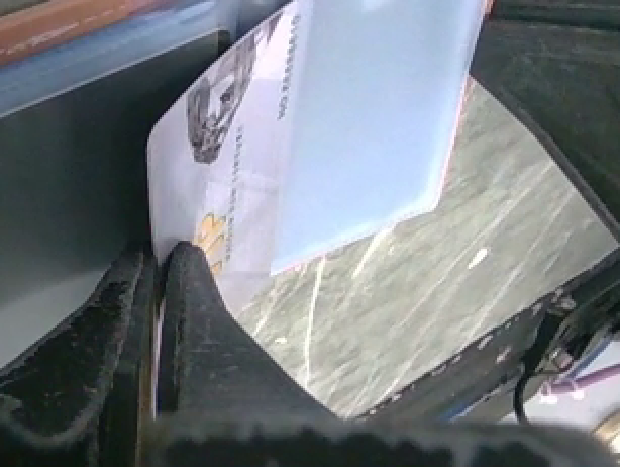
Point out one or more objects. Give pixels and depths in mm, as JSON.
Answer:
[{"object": "whitish-grey credit card", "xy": [233, 148], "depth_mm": 152}]

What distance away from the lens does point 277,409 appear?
0.076 meters

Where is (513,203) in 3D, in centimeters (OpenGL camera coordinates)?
(7.5, 1.2, -30.8)

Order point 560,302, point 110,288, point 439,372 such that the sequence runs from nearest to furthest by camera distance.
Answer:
1. point 110,288
2. point 439,372
3. point 560,302

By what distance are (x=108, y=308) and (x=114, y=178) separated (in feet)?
0.138

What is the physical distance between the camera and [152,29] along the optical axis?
127 mm

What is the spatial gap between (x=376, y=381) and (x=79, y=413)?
0.270 m

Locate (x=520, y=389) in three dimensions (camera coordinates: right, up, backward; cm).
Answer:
(11.5, -8.6, -47.2)

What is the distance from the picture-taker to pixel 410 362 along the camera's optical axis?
34.6 centimetres

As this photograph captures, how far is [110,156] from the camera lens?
137 millimetres

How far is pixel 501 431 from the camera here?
3.5cm

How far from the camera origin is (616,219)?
0.202m

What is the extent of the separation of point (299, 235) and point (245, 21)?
0.071m

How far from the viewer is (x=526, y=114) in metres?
0.204

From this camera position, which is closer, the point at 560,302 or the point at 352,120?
the point at 352,120

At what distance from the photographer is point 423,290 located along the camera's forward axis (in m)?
0.303

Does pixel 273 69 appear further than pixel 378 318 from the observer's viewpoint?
No

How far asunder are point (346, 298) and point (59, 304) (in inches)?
4.95
